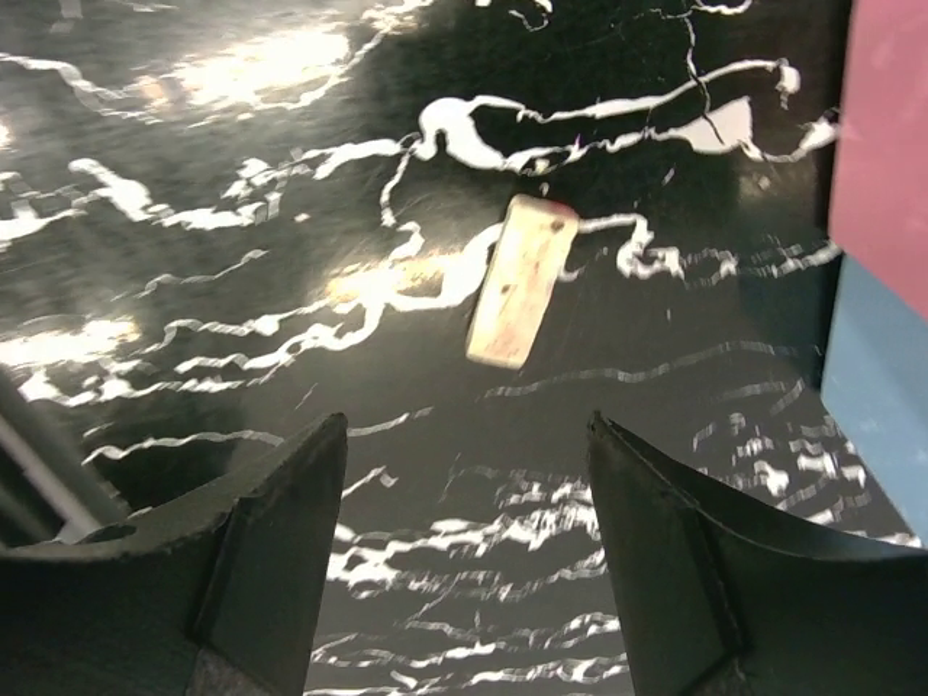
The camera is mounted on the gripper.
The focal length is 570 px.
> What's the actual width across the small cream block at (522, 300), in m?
0.020
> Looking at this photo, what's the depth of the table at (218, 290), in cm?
18.9
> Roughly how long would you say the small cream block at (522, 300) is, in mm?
56
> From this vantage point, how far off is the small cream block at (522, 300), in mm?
180
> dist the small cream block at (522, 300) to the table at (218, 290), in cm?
10.2
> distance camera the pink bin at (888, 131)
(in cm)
13.8
